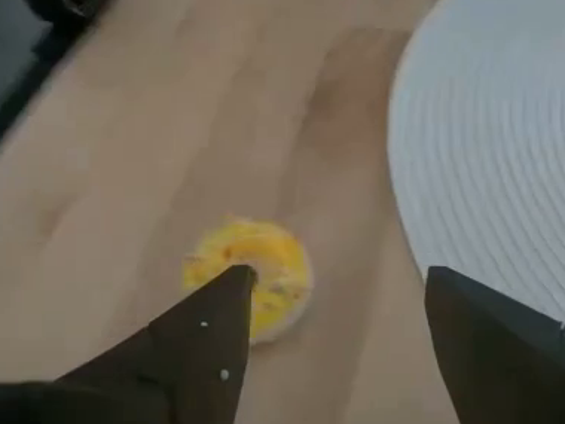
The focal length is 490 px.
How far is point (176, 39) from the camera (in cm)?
27.1
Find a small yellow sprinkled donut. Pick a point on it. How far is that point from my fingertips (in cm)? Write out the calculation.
Where the fingertips would meet: at (347, 288), depth ≈ 10.9 cm
Small yellow sprinkled donut: at (249, 243), depth ≈ 17.7 cm
Forward = object depth - fingertip depth = 17.7 - 10.9 = 6.8 cm
Right of the fingertips ≈ -2.9 cm
Down from the fingertips ≈ -0.5 cm
Straight-line distance = √(forward² + right² + down²) = √(6.8² + (-2.9)² + (-0.5)²) = 7.4 cm
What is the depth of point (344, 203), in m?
0.20
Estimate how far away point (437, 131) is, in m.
0.21
